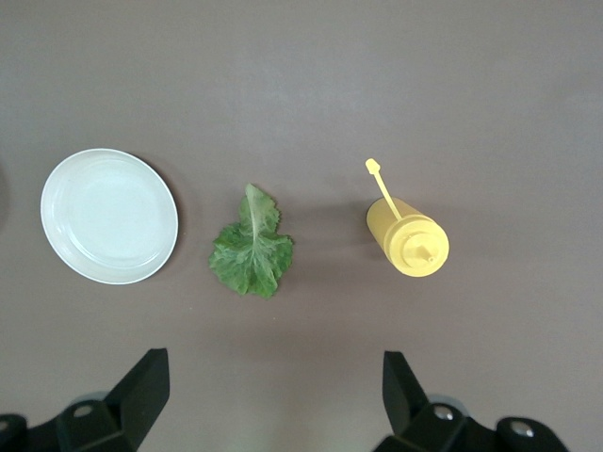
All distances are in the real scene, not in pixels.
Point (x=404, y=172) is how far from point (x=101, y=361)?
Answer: Roughly 57.1cm.
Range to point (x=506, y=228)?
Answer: The depth is 53.4cm.
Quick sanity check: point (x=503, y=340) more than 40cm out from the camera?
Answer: yes
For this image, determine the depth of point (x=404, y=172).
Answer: Around 52.0cm.
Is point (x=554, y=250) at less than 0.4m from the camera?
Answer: no
